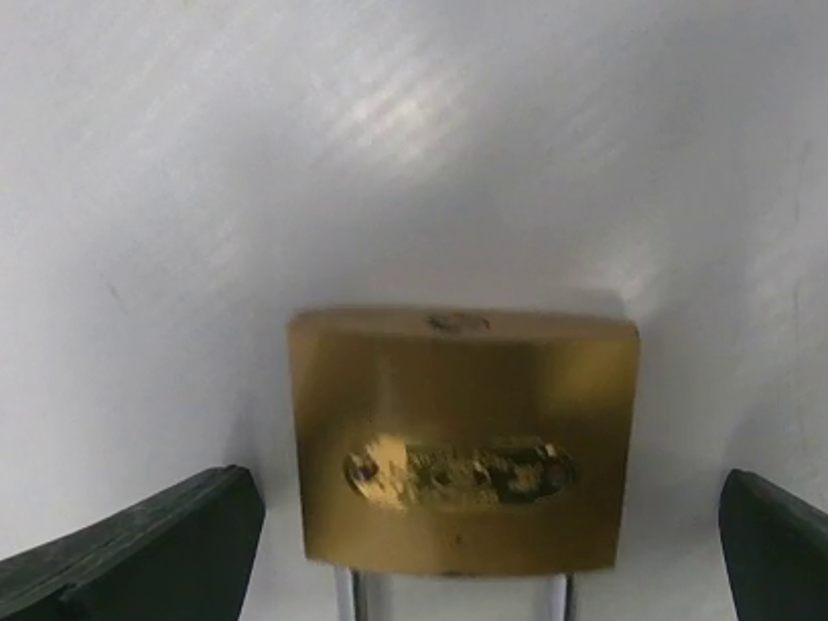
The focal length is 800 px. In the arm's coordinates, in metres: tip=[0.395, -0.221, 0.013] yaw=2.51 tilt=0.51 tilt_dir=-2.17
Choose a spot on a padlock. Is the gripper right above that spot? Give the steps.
Padlock: at (463, 437)
Going straight down, the gripper lands at: (485, 481)
Gap right in the picture ≈ -0.003 m
Gap up in the picture ≈ 0.015 m
Picture right, in the arm's axes = (cos(yaw), sin(yaw)) = (cos(2.51), sin(2.51)) = (-0.807, 0.590)
Picture up, in the arm's axes = (-sin(yaw), cos(yaw)) = (-0.590, -0.807)
Move = gap right × picture right + gap up × picture up = -0.003 × (-0.807, 0.590) + 0.015 × (-0.590, -0.807) = (-0.006, -0.014) m
Goal = tip + move = (0.395, -0.221) + (-0.006, -0.014) = (0.389, -0.235) m
Distance to move = √((-0.006)² + (-0.014)²) = 0.015 m
Lined up (within 0.02 m)? 0.015 < 0.02, so yes
